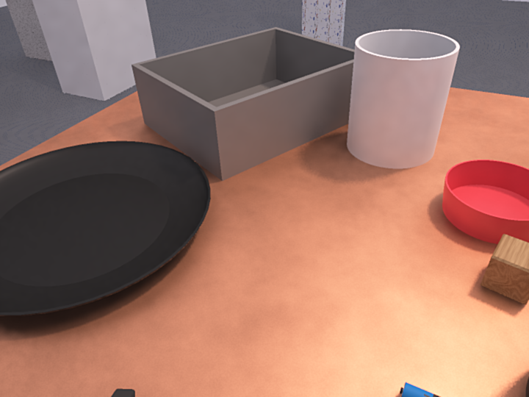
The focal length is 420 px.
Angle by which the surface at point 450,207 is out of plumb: 7°
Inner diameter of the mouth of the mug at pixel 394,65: 8.9 cm
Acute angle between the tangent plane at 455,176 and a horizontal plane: 84°
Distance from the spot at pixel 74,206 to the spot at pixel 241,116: 17.7 cm
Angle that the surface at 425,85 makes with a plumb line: 0°
